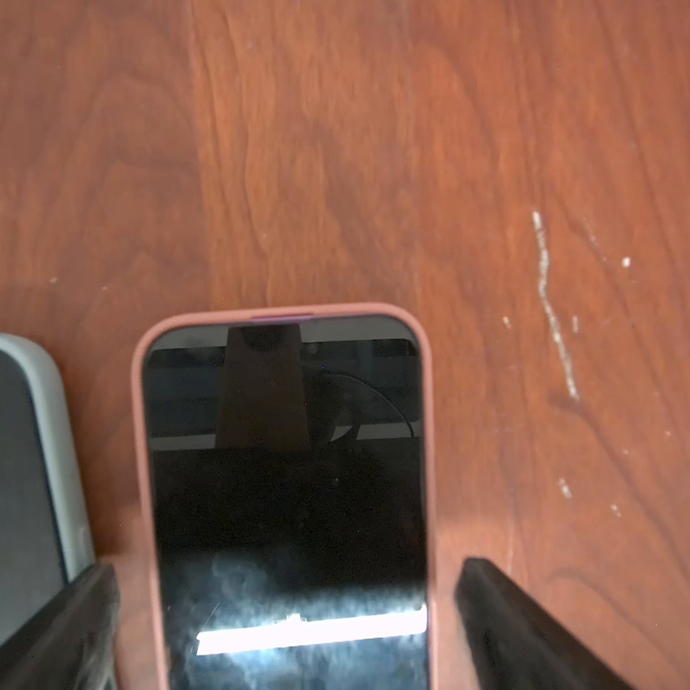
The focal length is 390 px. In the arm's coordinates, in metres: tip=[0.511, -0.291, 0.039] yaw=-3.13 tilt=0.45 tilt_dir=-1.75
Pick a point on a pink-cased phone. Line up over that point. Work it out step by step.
Pink-cased phone: pixel (279, 314)
Spot straight below the gripper: (289, 547)
Gap right in the image ≈ -0.002 m
Gap up in the image ≈ 0.059 m
Image right, in the arm's axes = (cos(yaw), sin(yaw)) = (cos(-3.13), sin(-3.13)) = (-1.000, -0.012)
Image up, in the arm's axes = (-sin(yaw), cos(yaw)) = (0.012, -1.000)
Move = gap right * image right + gap up * image up = -0.002 * (-1.000, -0.012) + 0.059 * (0.012, -1.000) = (0.003, -0.059) m
Target = tip + move = (0.511, -0.291) + (0.003, -0.059) = (0.514, -0.350) m
Length of the move = sqrt(0.003^2 + (-0.059)^2) = 0.059 m
Lined up already (within 0.02 m)? 0.059 >= 0.02, so no
